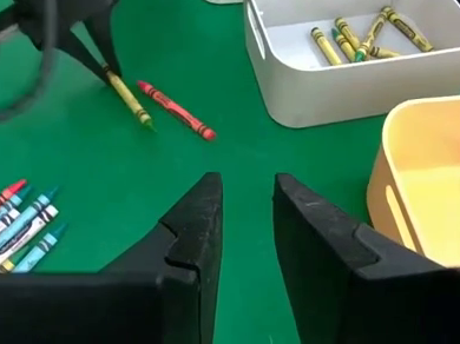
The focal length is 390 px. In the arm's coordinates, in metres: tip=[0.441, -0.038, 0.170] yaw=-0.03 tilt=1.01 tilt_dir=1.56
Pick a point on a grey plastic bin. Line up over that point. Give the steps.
Grey plastic bin: at (374, 32)
Spot straight below the gripper: (245, 319)
Offset right in the image ≈ 0.137 m
Offset up in the image ≈ 0.251 m
Image right, in the arm's axes = (cos(yaw), sin(yaw)) = (cos(-0.03), sin(-0.03)) = (1.000, -0.030)
Image up, in the arm's axes = (-sin(yaw), cos(yaw)) = (0.030, 1.000)
Move = offset right · image right + offset up · image up = 0.137 · (1.000, -0.030) + 0.251 · (0.030, 1.000) = (0.145, 0.247) m
New position = tip + move = (0.441, -0.038) + (0.145, 0.247) = (0.586, 0.209) m
Length of the move = √(0.145² + 0.247²) = 0.286 m
Already lined up (within 0.02 m)? 0.286 ≥ 0.02, so no
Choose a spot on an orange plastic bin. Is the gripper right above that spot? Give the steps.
Orange plastic bin: at (433, 170)
Spot straight below the gripper: (245, 319)
Offset right in the image ≈ 0.149 m
Offset up in the image ≈ 0.103 m
Image right, in the arm's axes = (cos(yaw), sin(yaw)) = (cos(-0.03), sin(-0.03)) = (1.000, -0.030)
Image up, in the arm's axes = (-sin(yaw), cos(yaw)) = (0.030, 1.000)
Move = offset right · image right + offset up · image up = 0.149 · (1.000, -0.030) + 0.103 · (0.030, 1.000) = (0.152, 0.099) m
New position = tip + move = (0.441, -0.038) + (0.152, 0.099) = (0.593, 0.061) m
Length of the move = √(0.152² + 0.099²) = 0.181 m
Lined up (within 0.02 m)? 0.181 ≥ 0.02, so no
